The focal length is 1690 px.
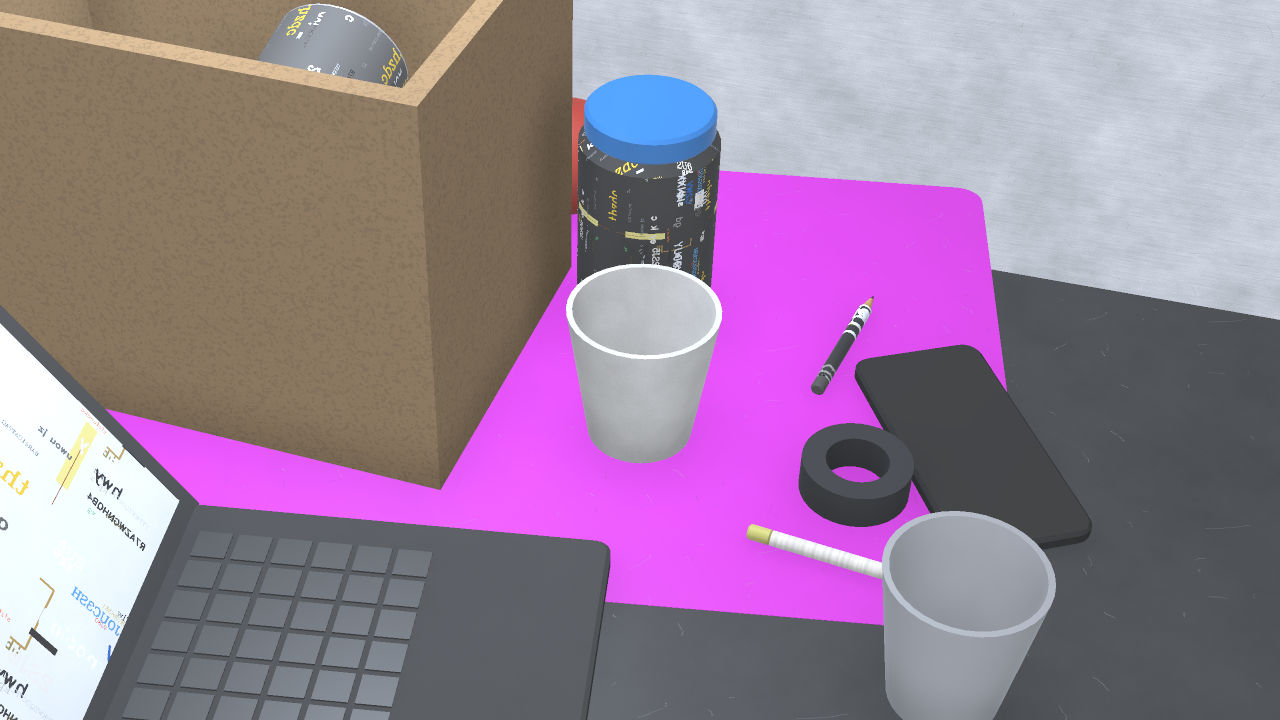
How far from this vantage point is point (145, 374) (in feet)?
2.808

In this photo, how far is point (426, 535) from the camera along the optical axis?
0.801 m

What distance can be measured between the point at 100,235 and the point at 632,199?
26.2 cm

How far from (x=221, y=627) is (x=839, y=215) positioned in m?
0.472

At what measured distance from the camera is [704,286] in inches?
33.45

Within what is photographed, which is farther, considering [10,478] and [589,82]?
[589,82]

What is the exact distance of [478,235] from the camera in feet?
2.674

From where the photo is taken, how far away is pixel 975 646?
681mm

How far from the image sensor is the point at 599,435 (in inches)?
33.83

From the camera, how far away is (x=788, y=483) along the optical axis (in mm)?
853

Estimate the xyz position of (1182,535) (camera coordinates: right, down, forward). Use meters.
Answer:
(0.268, 0.087, 0.834)

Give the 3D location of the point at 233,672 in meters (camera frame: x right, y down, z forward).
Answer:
(-0.176, 0.135, 0.732)

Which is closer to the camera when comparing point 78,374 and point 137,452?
point 137,452

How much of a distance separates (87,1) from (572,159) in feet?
0.952

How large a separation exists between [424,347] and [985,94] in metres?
0.689

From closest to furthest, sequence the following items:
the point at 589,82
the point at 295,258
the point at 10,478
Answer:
the point at 10,478 < the point at 295,258 < the point at 589,82

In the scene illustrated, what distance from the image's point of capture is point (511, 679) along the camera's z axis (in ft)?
2.410
